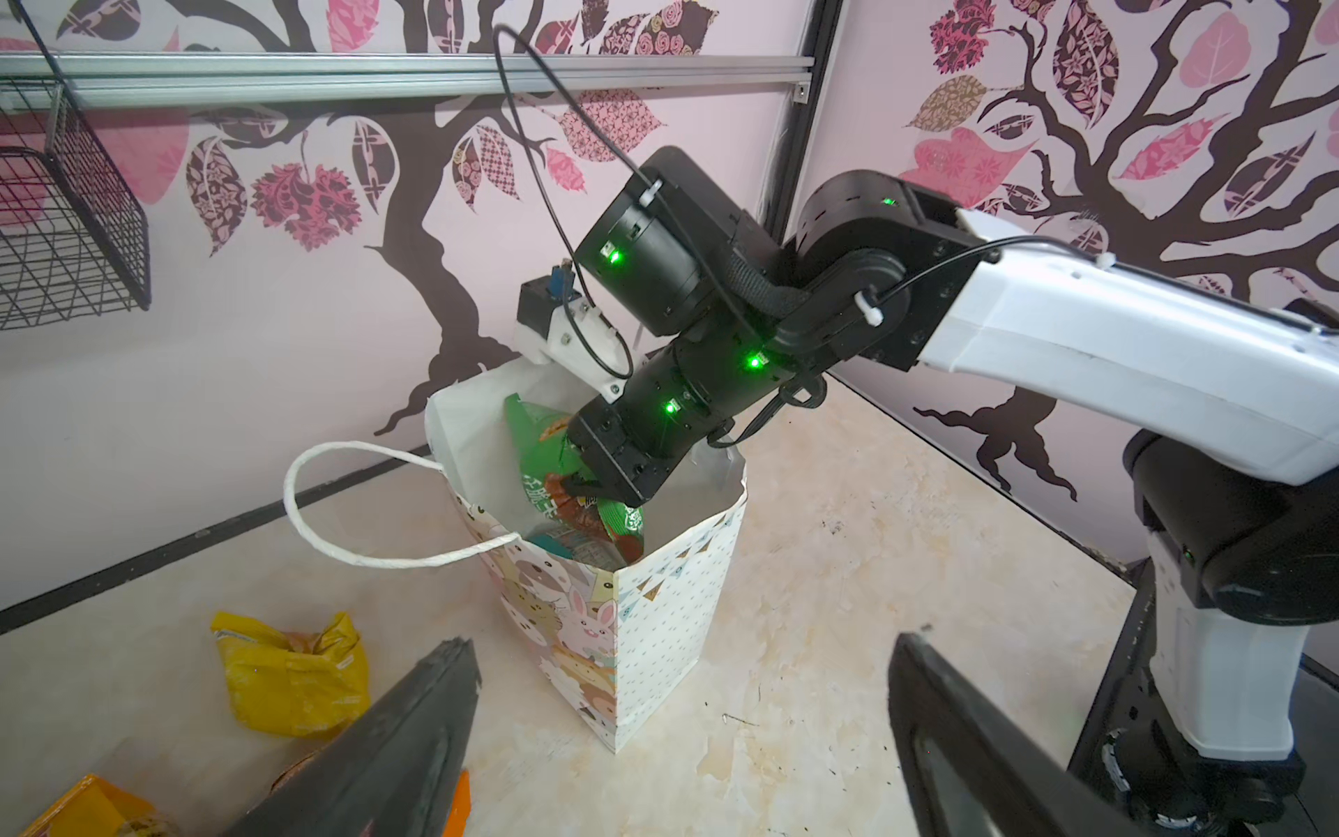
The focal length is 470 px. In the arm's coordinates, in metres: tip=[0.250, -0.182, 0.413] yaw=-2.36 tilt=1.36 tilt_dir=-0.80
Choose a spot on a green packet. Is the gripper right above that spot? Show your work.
Green packet: pixel (539, 445)
Going straight down, the gripper lands: below the image
Offset right in the image ≈ -0.088 m
Offset up in the image ≈ 0.215 m
Image right, in the arm's axes = (cos(yaw), sin(yaw)) = (cos(-2.36), sin(-2.36)) = (-0.710, -0.704)
Image up, in the arm's axes = (-sin(yaw), cos(yaw)) = (0.704, -0.710)
Move = offset right × image right + offset up × image up = -0.088 × (-0.710, -0.704) + 0.215 × (0.704, -0.710) = (0.214, -0.091) m
Goal = tip + move = (0.250, -0.182) + (0.214, -0.091) = (0.464, -0.273) m
Distance to move = √(0.214² + (-0.091)²) = 0.233 m
Lined up (within 0.02 m)? 0.233 ≥ 0.02, so no
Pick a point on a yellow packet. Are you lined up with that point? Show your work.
Yellow packet: pixel (290, 674)
Going straight down, the gripper lands: below the image
Offset right in the image ≈ -0.278 m
Offset up in the image ≈ 0.123 m
Image right, in the arm's axes = (cos(yaw), sin(yaw)) = (cos(-2.36), sin(-2.36)) = (-0.710, -0.704)
Image up, in the arm's axes = (-sin(yaw), cos(yaw)) = (0.704, -0.710)
Move = offset right × image right + offset up × image up = -0.278 × (-0.710, -0.704) + 0.123 × (0.704, -0.710) = (0.284, 0.108) m
Goal = tip + move = (0.250, -0.182) + (0.284, 0.108) = (0.534, -0.074) m
Distance to move = √(0.284² + 0.108²) = 0.304 m
Lined up (within 0.02 m)? 0.304 ≥ 0.02, so no
